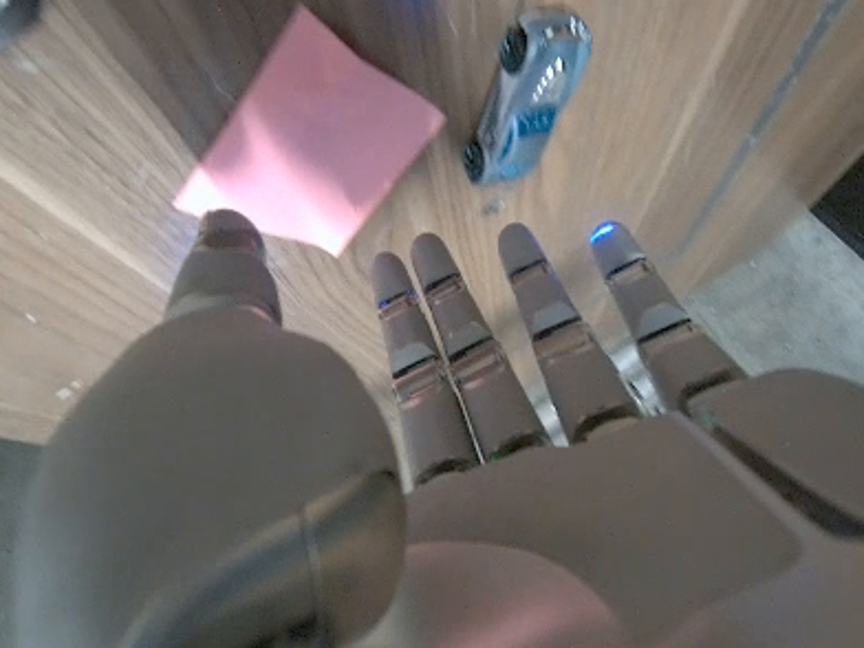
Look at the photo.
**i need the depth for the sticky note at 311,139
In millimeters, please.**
About 175 mm

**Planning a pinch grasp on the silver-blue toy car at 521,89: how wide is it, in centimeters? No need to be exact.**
About 3 cm

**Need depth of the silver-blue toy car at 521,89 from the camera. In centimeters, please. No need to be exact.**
About 18 cm

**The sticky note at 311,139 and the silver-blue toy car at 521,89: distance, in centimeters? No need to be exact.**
About 8 cm

